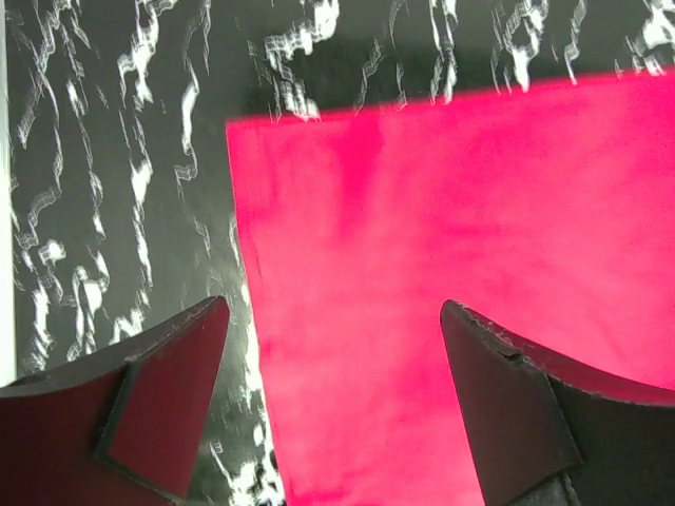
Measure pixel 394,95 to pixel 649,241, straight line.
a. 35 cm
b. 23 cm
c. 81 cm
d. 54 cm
b. 23 cm

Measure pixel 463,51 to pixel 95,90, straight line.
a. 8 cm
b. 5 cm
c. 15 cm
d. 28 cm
d. 28 cm

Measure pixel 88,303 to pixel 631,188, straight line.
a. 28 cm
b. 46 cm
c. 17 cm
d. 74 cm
b. 46 cm

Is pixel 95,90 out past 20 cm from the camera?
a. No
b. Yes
b. Yes

